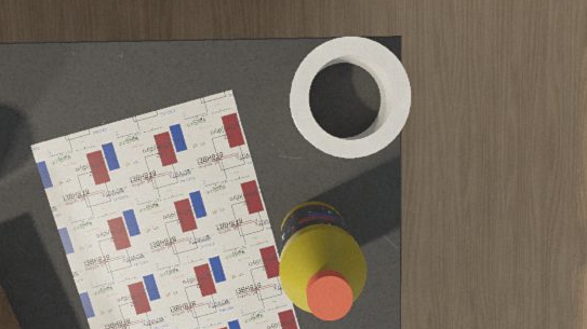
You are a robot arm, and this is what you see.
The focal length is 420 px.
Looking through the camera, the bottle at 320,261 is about 30 cm away.
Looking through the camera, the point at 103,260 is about 44 cm away.
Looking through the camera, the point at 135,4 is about 105 cm away.
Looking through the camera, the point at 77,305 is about 44 cm away.
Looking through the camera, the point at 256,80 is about 42 cm away.
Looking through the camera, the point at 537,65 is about 108 cm away.
